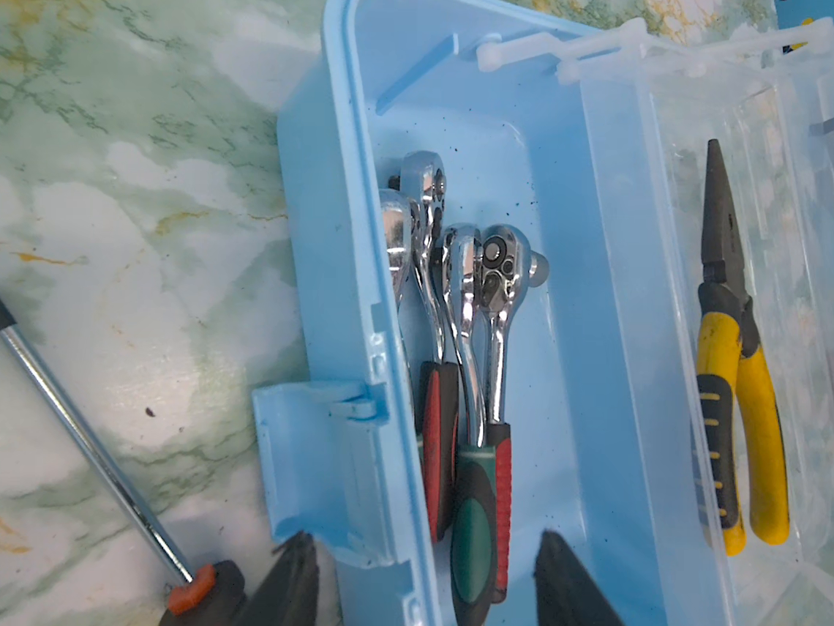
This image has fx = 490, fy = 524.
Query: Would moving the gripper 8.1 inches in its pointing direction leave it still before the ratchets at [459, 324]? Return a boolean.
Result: False
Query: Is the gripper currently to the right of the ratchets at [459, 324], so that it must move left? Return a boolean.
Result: False
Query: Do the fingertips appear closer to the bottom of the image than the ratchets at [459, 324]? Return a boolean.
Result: True
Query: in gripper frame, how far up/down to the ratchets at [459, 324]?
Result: Down by 0.9 inches
